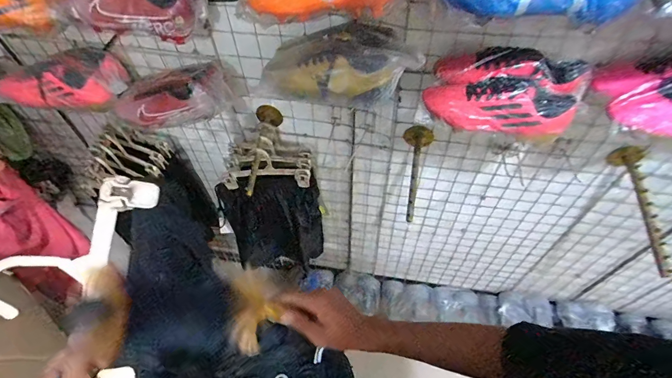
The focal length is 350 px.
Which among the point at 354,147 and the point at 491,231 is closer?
the point at 354,147

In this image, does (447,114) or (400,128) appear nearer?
(447,114)

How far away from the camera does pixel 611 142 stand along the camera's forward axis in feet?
2.62

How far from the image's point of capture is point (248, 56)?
2.751ft

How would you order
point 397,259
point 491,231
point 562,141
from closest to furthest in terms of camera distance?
point 562,141 < point 491,231 < point 397,259

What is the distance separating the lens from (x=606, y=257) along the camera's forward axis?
3.841ft

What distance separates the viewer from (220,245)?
1719mm

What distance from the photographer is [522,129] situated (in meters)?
0.62

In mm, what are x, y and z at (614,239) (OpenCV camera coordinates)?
(861, 155, 1084)

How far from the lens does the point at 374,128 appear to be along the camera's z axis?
3.021 ft

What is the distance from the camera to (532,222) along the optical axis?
1.12 meters

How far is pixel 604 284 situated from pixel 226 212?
1.37 metres

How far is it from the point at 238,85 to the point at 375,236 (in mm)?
776

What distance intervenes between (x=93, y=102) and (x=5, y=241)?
2.002ft

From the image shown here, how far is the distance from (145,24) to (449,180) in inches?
33.03

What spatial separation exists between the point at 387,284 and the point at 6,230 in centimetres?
138.9

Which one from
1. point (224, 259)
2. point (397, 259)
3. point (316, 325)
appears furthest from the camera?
point (224, 259)

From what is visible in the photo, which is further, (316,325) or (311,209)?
(311,209)

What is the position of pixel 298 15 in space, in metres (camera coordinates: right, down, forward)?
(-0.057, -0.261, 0.528)

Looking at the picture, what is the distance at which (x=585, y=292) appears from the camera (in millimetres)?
1366

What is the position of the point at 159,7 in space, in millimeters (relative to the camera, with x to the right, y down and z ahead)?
(-316, -326, 628)

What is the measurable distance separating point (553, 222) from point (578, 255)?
221mm

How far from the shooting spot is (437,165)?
101.0 centimetres
